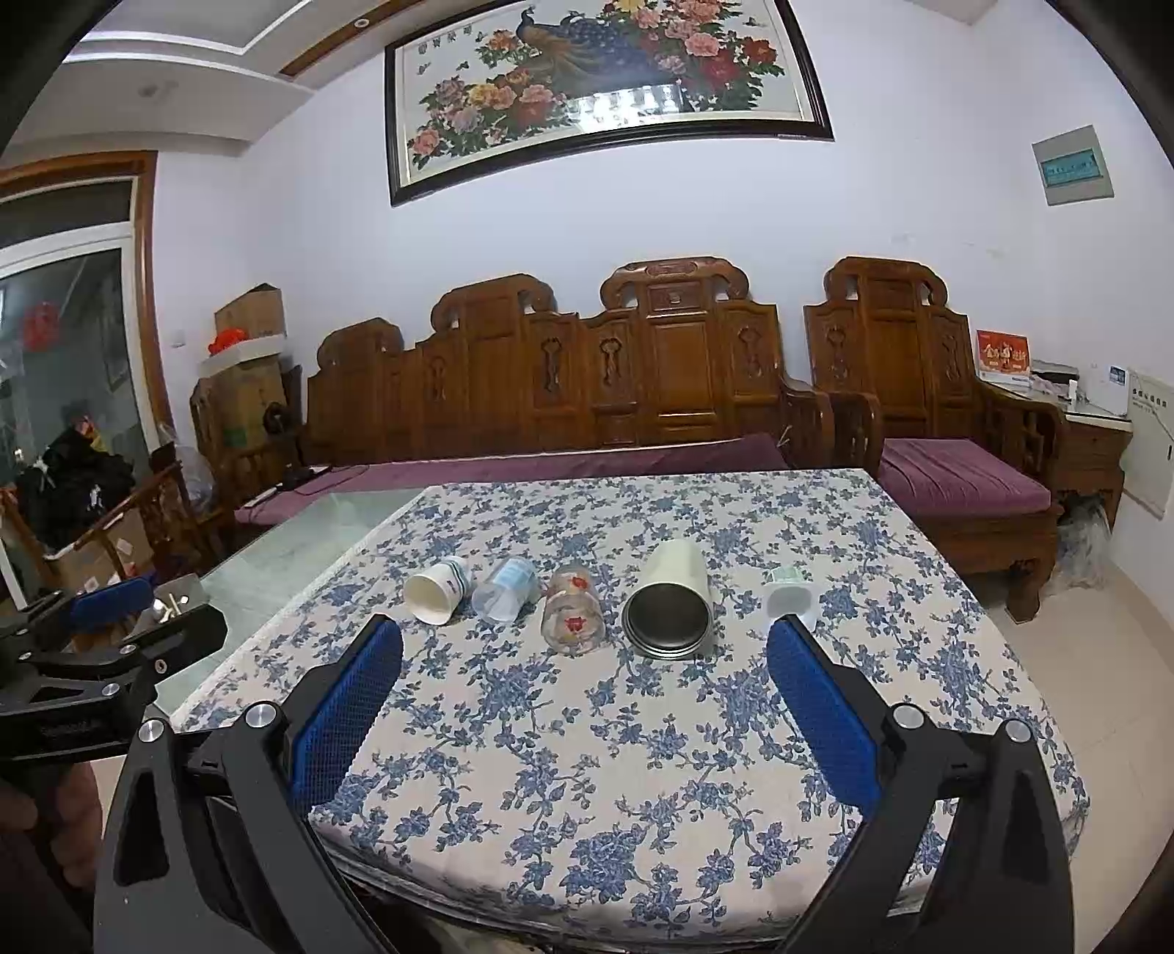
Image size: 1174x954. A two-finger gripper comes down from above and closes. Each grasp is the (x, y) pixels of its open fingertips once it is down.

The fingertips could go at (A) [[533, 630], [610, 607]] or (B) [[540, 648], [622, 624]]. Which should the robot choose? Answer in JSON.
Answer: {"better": "A", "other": "misses"}

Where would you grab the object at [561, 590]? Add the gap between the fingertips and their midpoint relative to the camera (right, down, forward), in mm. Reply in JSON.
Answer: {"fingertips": [[541, 608], [604, 594]], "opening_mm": 74, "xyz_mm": [-13, 121, 504]}

